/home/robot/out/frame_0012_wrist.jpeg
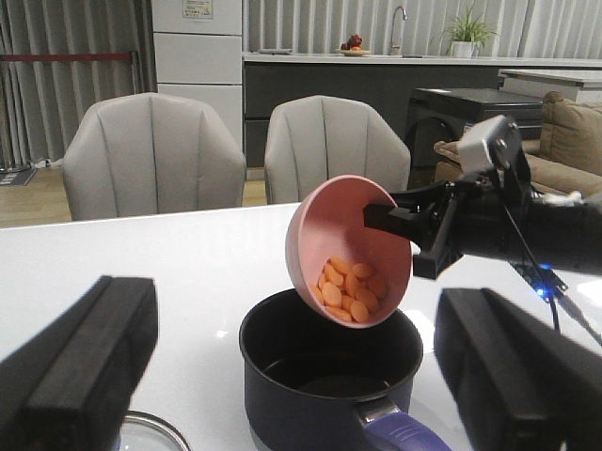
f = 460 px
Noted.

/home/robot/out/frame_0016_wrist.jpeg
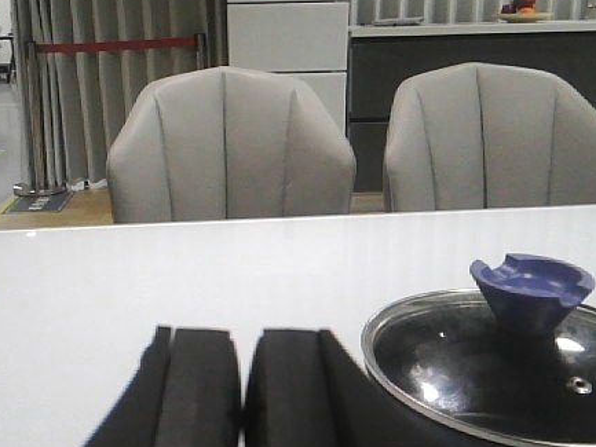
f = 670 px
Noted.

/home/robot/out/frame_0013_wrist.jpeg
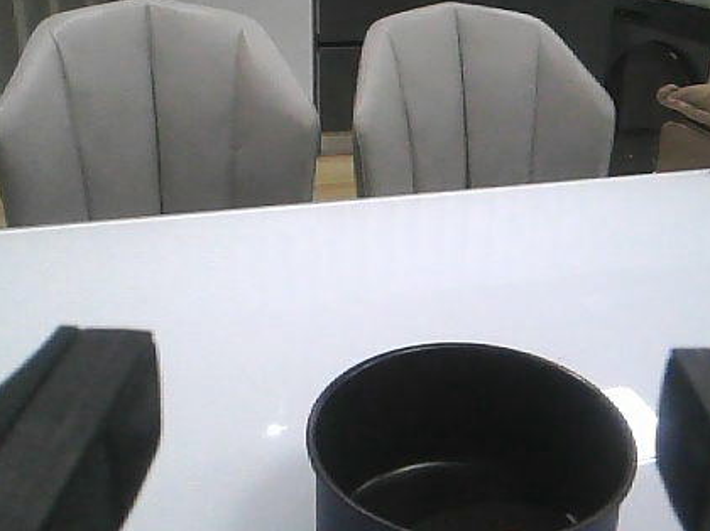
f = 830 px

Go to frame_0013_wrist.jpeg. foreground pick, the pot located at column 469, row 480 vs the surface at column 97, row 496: surface at column 97, row 496
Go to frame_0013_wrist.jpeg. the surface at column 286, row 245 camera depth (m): 0.87
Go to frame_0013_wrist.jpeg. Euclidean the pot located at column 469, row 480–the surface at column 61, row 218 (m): 0.94
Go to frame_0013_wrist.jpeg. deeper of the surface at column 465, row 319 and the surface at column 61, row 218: surface at column 61, row 218
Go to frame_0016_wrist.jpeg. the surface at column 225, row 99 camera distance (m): 1.39
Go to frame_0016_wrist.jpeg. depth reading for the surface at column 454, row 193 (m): 1.41
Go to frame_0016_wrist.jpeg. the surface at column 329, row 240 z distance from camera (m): 0.85
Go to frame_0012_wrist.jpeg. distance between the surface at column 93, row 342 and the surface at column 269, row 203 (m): 1.28
